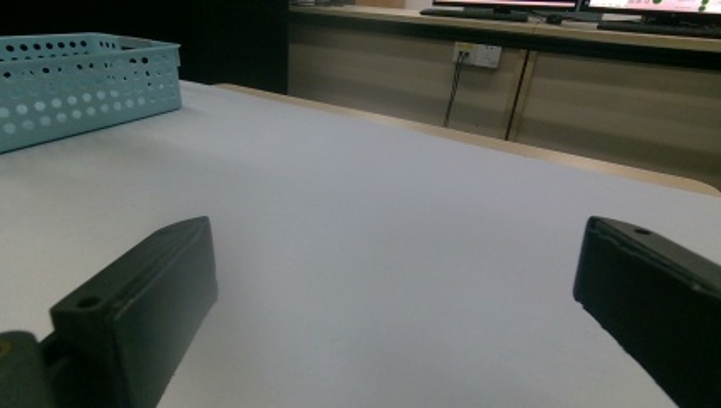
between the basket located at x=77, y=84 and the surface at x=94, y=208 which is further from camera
The basket located at x=77, y=84
